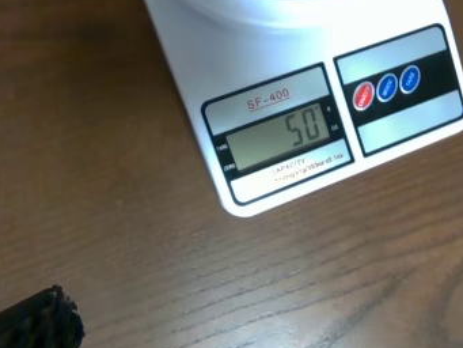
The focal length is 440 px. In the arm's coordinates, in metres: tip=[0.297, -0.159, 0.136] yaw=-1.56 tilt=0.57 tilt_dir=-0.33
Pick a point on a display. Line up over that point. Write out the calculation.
Display: at (292, 131)
Where the gripper would land: (224, 248)
Error right in the image ≈ 0.032 m
Error up in the image ≈ 0.061 m
Image right, in the arm's axes = (cos(yaw), sin(yaw)) = (cos(-1.56), sin(-1.56)) = (0.011, -1.000)
Image up, in the arm's axes = (-sin(yaw), cos(yaw)) = (1.000, 0.011)
Move = error right × image right + error up × image up = 0.032 × (0.011, -1.000) + 0.061 × (1.000, 0.011) = (0.061, -0.031) m
Goal = tip + move = (0.297, -0.159) + (0.061, -0.031) = (0.358, -0.190) m
Length of the move = √(0.061² + (-0.031)²) = 0.068 m
Lined up before moving (within 0.02 m)? 0.068 ≥ 0.02, so no
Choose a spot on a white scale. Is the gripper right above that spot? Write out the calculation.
White scale: at (322, 78)
Where the gripper would land: (224, 248)
Error right in the image ≈ 0.047 m
Error up in the image ≈ 0.088 m
Image right, in the arm's axes = (cos(yaw), sin(yaw)) = (cos(-1.56), sin(-1.56)) = (0.011, -1.000)
Image up, in the arm's axes = (-sin(yaw), cos(yaw)) = (1.000, 0.011)
Move = error right × image right + error up × image up = 0.047 × (0.011, -1.000) + 0.088 × (1.000, 0.011) = (0.089, -0.046) m
Goal = tip + move = (0.297, -0.159) + (0.089, -0.046) = (0.386, -0.205) m
Length of the move = √(0.089² + (-0.046)²) = 0.100 m
Lined up (within 0.02 m)? 0.100 ≥ 0.02, so no
